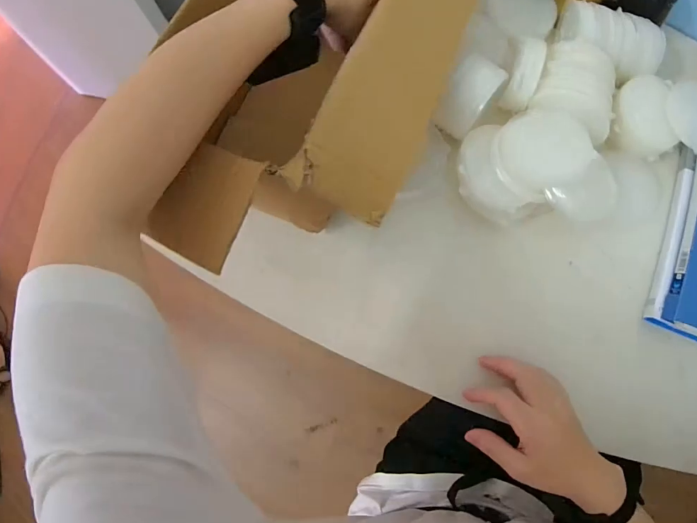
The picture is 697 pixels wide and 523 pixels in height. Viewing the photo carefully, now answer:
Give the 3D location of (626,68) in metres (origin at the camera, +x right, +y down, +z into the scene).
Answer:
(0.304, -0.213, 0.375)

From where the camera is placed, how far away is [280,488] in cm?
116.8

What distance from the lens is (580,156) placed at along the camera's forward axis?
366 mm

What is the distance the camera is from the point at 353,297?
447 millimetres

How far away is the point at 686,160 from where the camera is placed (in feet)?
1.292

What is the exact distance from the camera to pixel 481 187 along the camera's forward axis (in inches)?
15.79

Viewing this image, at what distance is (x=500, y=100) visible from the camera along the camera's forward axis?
412 mm

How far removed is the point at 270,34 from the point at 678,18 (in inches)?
23.25

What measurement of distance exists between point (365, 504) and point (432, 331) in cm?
31.5

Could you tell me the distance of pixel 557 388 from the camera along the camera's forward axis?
362 millimetres

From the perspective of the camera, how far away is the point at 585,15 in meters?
0.366

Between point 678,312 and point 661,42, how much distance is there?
0.316m

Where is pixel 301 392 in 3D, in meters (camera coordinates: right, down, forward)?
(-0.141, 0.365, 1.175)

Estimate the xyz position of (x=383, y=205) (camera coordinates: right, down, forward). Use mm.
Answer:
(27, -44, 337)

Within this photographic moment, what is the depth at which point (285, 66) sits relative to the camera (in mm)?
343
